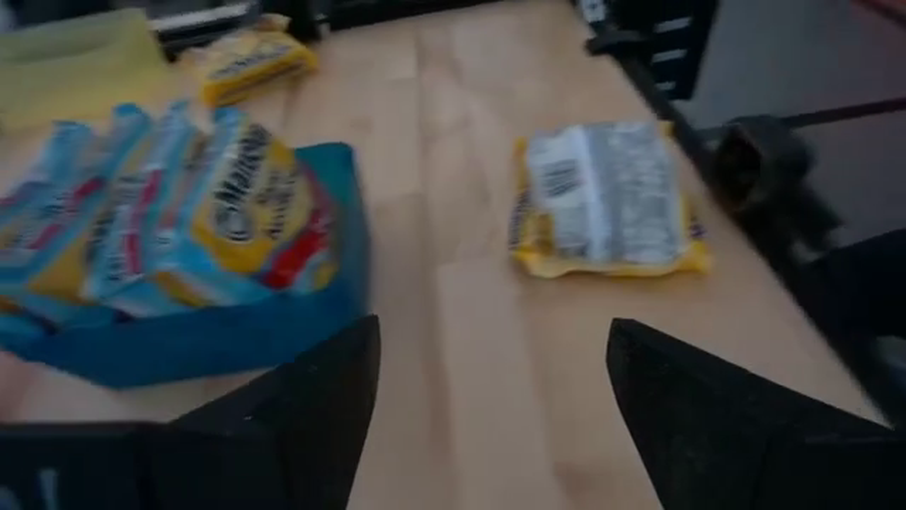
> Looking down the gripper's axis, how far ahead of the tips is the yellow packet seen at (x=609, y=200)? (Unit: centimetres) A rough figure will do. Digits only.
17
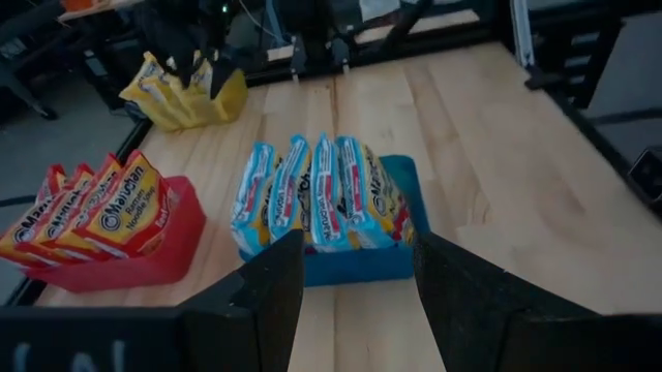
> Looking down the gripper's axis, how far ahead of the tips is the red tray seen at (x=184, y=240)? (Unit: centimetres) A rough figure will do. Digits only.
27
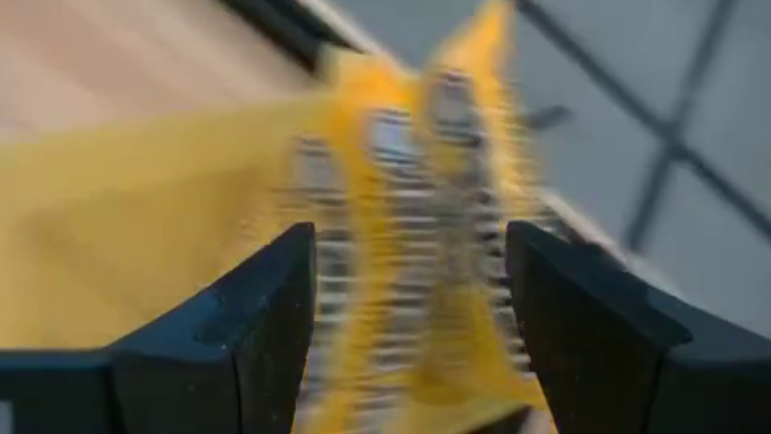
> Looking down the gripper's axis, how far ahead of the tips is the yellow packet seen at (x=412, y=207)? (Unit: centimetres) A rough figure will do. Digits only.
4
